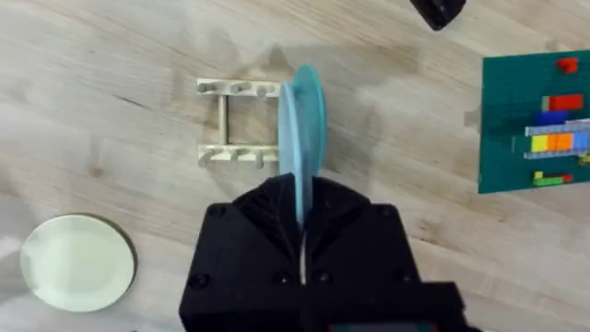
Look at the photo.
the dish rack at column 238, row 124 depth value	14.3 in
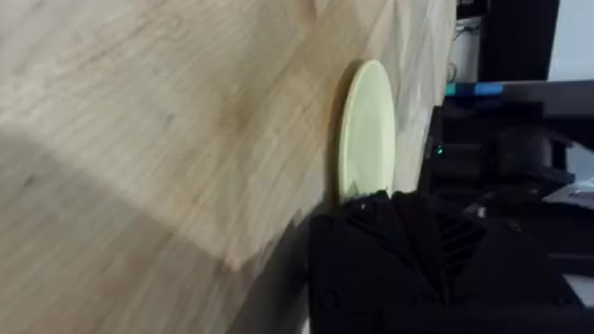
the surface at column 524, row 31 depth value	77.8 in
